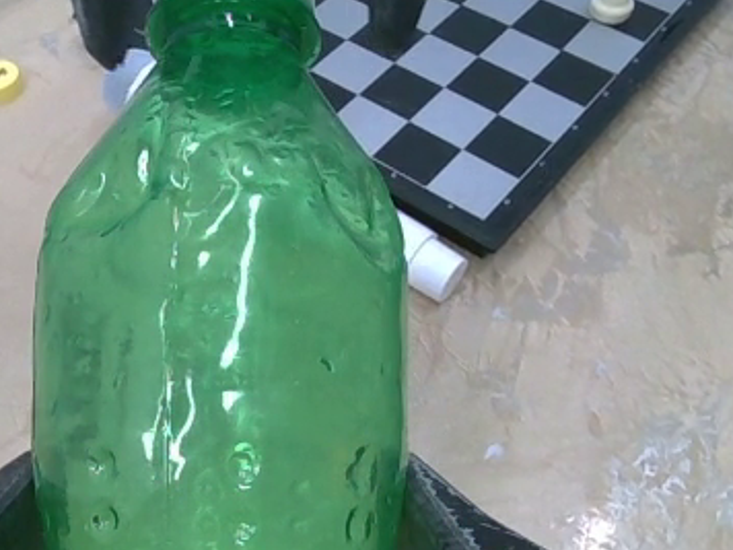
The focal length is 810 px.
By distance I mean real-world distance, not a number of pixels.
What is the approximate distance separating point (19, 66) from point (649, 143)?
1.295 ft

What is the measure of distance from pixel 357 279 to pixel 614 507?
0.277 m

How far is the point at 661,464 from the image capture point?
1.206 feet

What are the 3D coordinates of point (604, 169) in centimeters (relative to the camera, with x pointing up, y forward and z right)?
(5.8, 47.8, 13.2)

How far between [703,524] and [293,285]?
304mm

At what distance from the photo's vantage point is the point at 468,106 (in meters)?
0.474

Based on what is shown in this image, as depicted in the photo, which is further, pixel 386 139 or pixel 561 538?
pixel 386 139

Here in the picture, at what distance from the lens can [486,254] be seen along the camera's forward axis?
0.418 metres

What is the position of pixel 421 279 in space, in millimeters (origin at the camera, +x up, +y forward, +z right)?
(-3, 400, 26)

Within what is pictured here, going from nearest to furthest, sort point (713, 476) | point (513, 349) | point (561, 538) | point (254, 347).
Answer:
point (254, 347) < point (561, 538) < point (713, 476) < point (513, 349)

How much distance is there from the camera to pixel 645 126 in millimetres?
501

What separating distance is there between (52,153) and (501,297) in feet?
0.895

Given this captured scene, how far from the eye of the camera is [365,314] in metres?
0.117

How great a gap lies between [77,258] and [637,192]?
406 mm

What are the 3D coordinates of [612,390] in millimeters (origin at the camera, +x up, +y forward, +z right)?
(-55, 390, 114)

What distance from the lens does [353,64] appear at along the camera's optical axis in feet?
1.614

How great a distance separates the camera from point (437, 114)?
0.469 meters

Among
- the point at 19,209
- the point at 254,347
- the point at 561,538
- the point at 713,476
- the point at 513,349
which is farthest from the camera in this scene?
the point at 19,209

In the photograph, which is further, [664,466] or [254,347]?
[664,466]

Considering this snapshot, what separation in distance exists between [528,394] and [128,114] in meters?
0.293

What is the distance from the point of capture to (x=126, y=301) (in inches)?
4.16

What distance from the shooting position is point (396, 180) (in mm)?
436

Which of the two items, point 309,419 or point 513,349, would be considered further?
point 513,349
